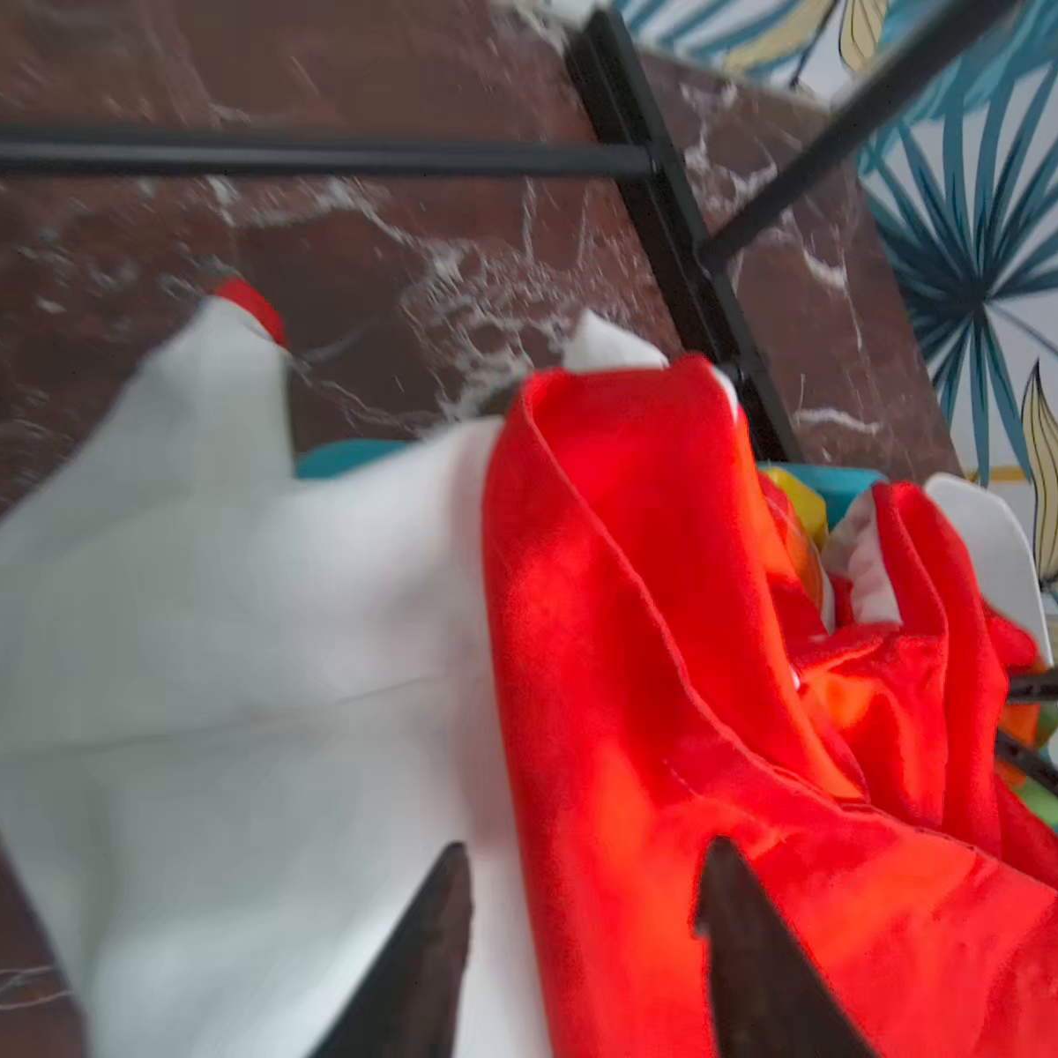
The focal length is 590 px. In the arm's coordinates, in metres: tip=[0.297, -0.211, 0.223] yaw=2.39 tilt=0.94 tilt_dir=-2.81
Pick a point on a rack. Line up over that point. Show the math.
Rack: at (644, 174)
Going straight down, the gripper lands at: (485, 832)
Offset right in the image ≈ 0.155 m
Offset up in the image ≈ 0.382 m
Image right, in the arm's axes = (cos(yaw), sin(yaw)) = (cos(2.39), sin(2.39)) = (-0.731, 0.683)
Image up, in the arm's axes = (-sin(yaw), cos(yaw)) = (-0.683, -0.731)
Move = offset right × image right + offset up × image up = 0.155 × (-0.731, 0.683) + 0.382 × (-0.683, -0.731) = (-0.374, -0.173) m
Goal = tip + move = (0.297, -0.211) + (-0.374, -0.173) = (-0.077, -0.384) m
Distance to move = √((-0.374)² + (-0.173)²) = 0.412 m
Lined up before the move (within 0.02 m)? 0.412 ≥ 0.02, so no
